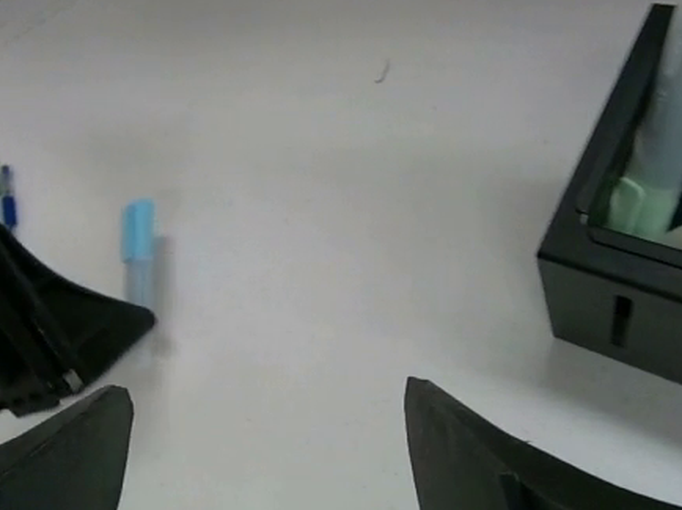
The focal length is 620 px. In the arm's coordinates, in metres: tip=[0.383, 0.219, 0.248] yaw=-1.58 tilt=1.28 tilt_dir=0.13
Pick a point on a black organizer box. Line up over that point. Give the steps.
Black organizer box: at (640, 305)
Going straight down, the gripper lands at: (452, 485)
Offset right in the picture ≈ 0.094 m
Offset up in the picture ≈ 0.046 m
Picture right, in the arm's axes = (cos(yaw), sin(yaw)) = (cos(-1.58), sin(-1.58)) = (-0.009, -1.000)
Picture up, in the arm's axes = (-sin(yaw), cos(yaw)) = (1.000, -0.009)
Move = offset right × picture right + offset up × picture up = 0.094 × (-0.009, -1.000) + 0.046 × (1.000, -0.009) = (0.045, -0.094) m
Target = tip + move = (0.383, 0.219) + (0.045, -0.094) = (0.428, 0.125) m
Length of the move = √(0.045² + (-0.094)²) = 0.104 m
Lined up already (within 0.02 m)? 0.104 ≥ 0.02, so no
